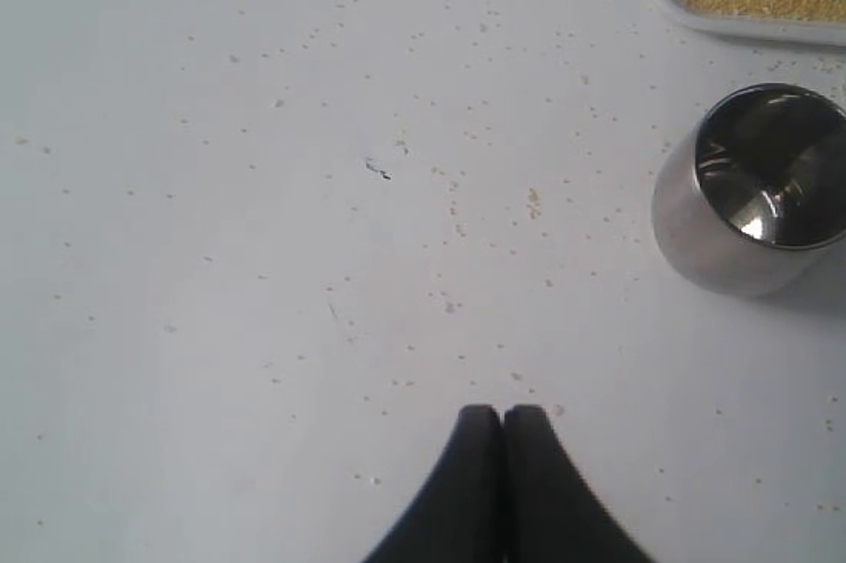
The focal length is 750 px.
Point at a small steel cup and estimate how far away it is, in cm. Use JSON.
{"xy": [766, 185], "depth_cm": 33.6}
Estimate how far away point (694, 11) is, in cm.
37.3
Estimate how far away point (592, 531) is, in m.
0.081
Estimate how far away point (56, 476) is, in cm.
30.4
